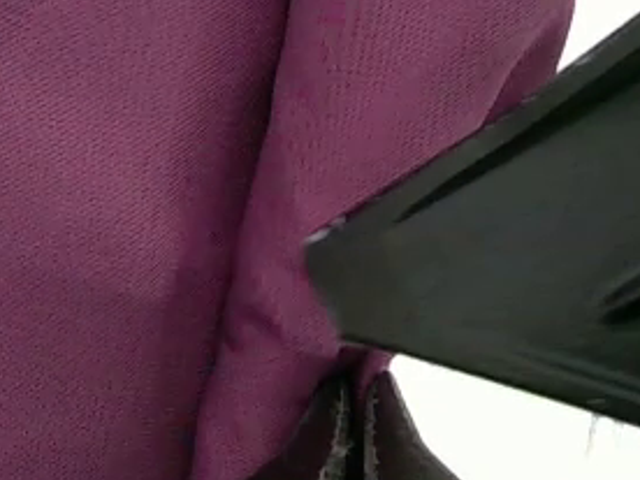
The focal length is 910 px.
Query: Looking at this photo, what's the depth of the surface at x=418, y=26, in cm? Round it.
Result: That's 13 centimeters.
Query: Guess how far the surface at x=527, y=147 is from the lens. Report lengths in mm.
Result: The camera is 99 millimeters from the surface at x=527, y=147.
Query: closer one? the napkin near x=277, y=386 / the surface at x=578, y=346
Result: Closer: the surface at x=578, y=346
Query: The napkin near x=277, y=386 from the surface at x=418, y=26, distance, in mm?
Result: Roughly 57 millimeters.
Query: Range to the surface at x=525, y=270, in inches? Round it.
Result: 4 inches or so.
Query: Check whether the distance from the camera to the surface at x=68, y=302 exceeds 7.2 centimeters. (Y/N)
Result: Y
